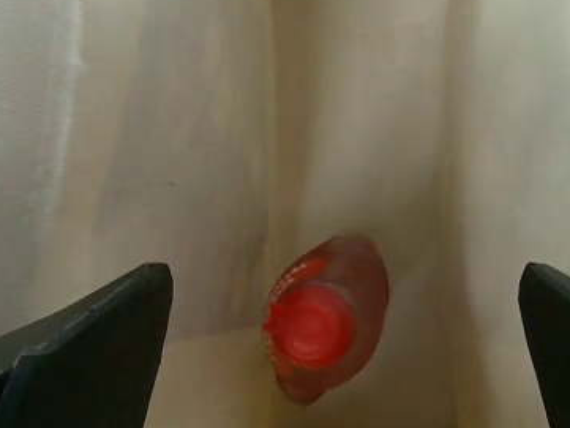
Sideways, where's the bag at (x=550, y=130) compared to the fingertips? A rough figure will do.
right: 6 centimetres
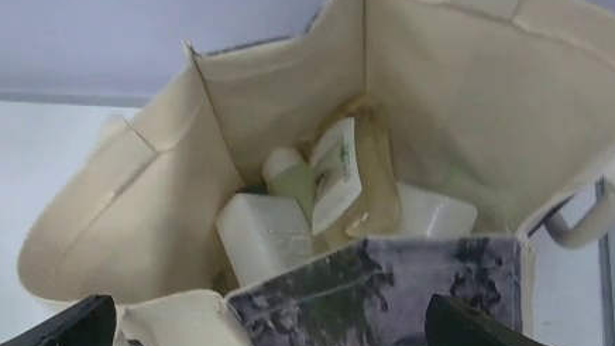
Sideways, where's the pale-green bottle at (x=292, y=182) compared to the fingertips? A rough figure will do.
right: 2 centimetres
